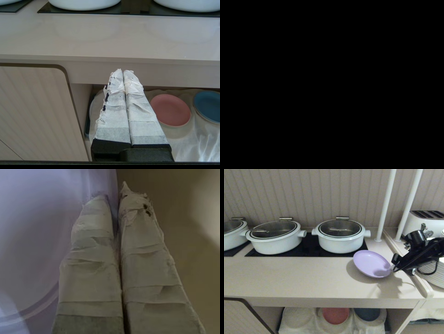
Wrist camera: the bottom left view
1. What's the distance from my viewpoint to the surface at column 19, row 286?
195 mm.
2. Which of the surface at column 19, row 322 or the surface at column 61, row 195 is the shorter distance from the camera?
The surface at column 61, row 195.
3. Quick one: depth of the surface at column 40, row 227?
180 mm.
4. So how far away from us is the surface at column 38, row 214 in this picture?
177 mm.
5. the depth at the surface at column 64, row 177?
163 mm.
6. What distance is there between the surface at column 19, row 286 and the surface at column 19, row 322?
20 mm.
